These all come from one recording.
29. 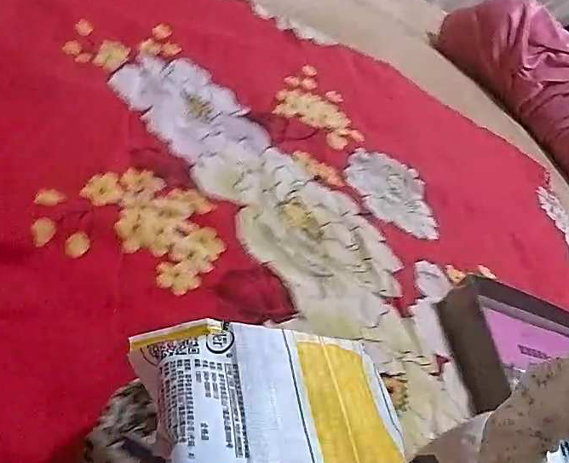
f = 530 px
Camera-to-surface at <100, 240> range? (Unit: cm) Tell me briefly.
28.1 cm from the camera.

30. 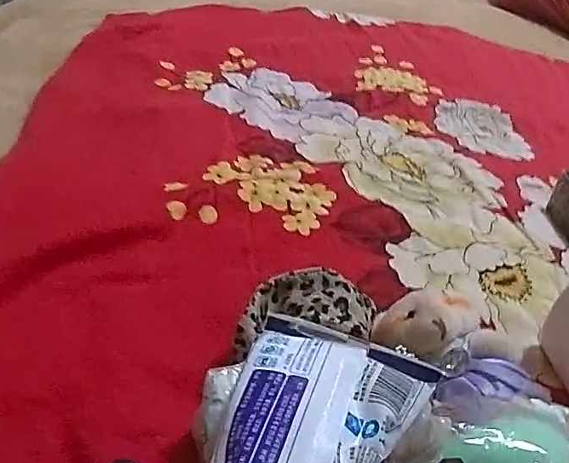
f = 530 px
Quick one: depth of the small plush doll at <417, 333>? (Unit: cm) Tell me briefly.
Depth: 24.3 cm.

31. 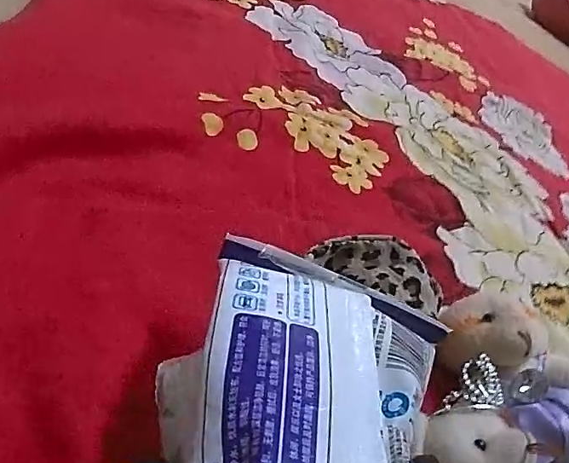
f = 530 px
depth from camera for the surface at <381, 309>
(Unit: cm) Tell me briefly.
Roughly 14.7 cm from the viewpoint.

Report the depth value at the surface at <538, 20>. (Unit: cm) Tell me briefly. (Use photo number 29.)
Maybe 110.9 cm.

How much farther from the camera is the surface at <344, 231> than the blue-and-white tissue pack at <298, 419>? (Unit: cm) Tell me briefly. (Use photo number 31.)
14.5 cm more distance.

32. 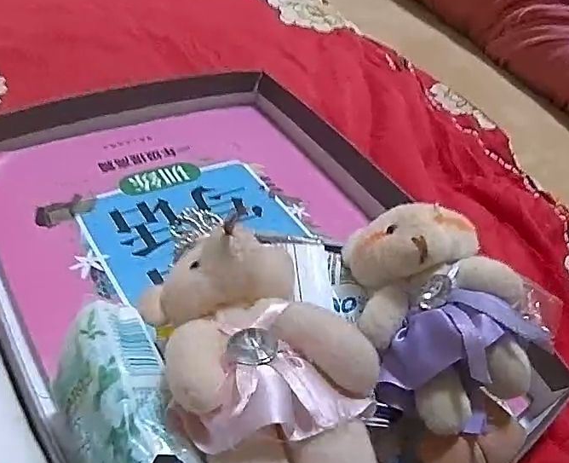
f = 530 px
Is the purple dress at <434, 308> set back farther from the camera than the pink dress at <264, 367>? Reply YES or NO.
YES

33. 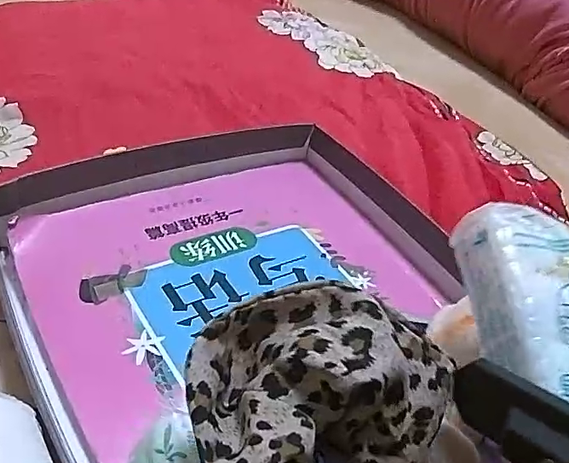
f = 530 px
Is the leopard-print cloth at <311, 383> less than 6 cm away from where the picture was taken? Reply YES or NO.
NO

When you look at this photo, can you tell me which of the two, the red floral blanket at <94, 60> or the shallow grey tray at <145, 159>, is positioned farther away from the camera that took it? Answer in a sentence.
The red floral blanket is further.

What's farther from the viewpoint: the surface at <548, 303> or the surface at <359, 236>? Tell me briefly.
The surface at <359, 236>, by depth.

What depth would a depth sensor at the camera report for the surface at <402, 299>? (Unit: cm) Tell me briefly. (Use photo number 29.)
Roughly 38.9 cm.

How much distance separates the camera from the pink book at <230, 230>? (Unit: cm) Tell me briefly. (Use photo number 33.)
Maybe 29.8 cm.

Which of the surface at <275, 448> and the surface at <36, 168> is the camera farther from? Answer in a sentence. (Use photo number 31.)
I think the surface at <36, 168>.

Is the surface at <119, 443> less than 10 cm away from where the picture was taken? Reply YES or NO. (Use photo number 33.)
NO

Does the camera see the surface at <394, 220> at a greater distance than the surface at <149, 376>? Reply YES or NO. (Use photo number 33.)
YES

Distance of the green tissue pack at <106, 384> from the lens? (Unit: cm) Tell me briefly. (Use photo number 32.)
Estimated at 15.0 cm.

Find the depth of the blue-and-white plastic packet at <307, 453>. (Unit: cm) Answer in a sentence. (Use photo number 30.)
Its depth is about 15.3 cm.

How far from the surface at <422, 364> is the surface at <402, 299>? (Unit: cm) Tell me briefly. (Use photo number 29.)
Estimated: 6.1 cm.

